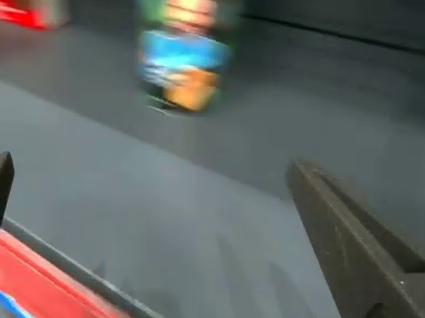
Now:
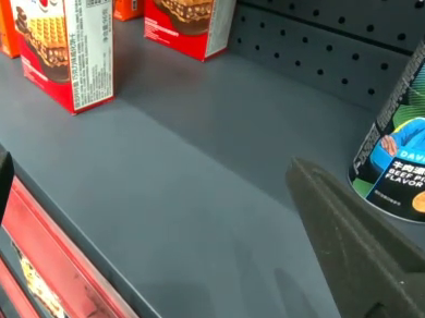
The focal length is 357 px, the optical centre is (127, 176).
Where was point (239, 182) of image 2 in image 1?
[62, 110]
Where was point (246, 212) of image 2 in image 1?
[64, 128]
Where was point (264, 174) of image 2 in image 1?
[82, 102]
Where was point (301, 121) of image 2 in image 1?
[118, 64]
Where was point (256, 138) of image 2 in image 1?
[80, 80]
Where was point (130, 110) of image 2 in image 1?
out of view
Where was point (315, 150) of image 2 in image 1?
[125, 82]
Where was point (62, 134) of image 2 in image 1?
out of view
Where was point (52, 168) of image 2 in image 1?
out of view
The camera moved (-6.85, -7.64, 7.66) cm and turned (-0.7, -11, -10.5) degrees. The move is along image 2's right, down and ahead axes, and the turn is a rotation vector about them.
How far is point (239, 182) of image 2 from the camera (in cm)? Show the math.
Same point in image 1: (62, 110)
Lens distortion: small
Without the rotation = (62, 110) rotated by (0.7, 11, 10.5) degrees = (144, 102)
Shift in x = 144 - 239 = -95 px
Pixels from centre = 144 - 127 = 17 px
Depth = (focal length * move right - pixels from centre * move ahead) / shift = (357 * (-6.85) - 17 * 7.66) / (-95) = (-2445.45 - 130.22) / (-95) = -2575.67 / (-95) = 27.1 cm
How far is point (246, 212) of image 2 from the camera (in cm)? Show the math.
Same point in image 1: (64, 128)
Lens distortion: small
Without the rotation = (64, 128) rotated by (0.7, 11, 10.5) degrees = (143, 120)
Shift in x = 143 - 246 = -103 px
Pixels from centre = 143 - 127 = 16 px
Depth = (focal length * move right - pixels from centre * move ahead) / shift = (357 * (-6.85) - 16 * 7.66) / (-103) = (-2445.45 - 122.56) / (-103) = -2568.01 / (-103) = 24.9 cm
